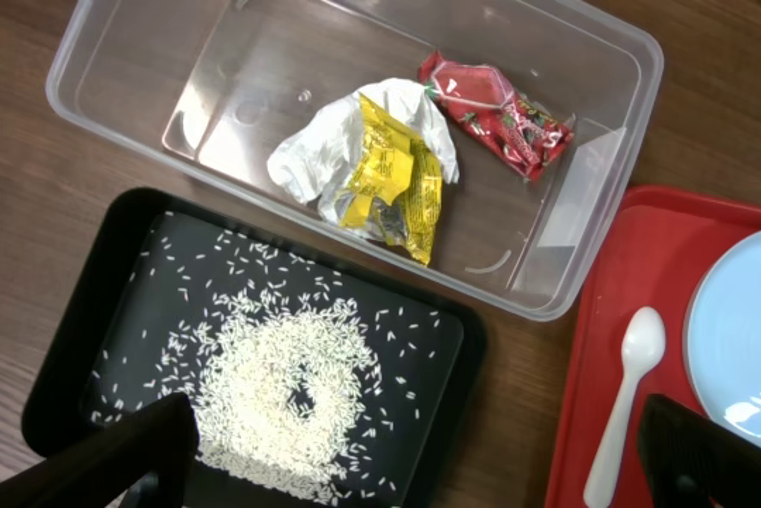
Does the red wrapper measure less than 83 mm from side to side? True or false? true
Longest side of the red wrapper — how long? Around 121 mm, longest side.
